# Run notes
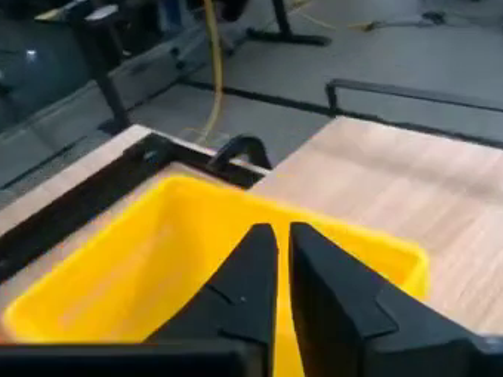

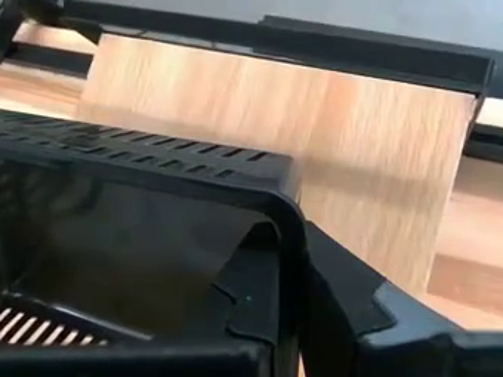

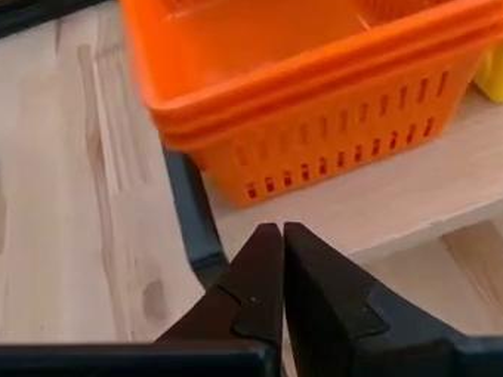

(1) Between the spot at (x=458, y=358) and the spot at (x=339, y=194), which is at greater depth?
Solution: The spot at (x=339, y=194)
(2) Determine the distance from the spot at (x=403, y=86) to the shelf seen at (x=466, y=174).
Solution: 5 centimetres
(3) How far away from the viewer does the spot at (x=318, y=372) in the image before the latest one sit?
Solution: 8 centimetres
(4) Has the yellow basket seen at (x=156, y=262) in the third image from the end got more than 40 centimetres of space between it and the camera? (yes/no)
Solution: No
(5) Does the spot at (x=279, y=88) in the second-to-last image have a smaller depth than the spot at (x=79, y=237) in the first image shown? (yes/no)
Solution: Yes
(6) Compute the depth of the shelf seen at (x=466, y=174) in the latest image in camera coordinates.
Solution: 18 centimetres
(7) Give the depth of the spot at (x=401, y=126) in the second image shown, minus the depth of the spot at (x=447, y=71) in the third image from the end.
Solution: -239 centimetres
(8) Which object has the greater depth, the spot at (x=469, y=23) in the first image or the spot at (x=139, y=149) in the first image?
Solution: The spot at (x=469, y=23) in the first image
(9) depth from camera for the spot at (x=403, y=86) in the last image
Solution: 15 centimetres
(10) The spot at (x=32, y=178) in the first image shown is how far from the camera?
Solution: 282 centimetres
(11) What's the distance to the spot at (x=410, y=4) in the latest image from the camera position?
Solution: 19 centimetres
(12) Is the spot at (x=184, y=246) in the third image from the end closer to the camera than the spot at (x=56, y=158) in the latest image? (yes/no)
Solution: Yes
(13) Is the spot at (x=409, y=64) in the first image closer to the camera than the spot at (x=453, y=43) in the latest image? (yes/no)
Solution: No
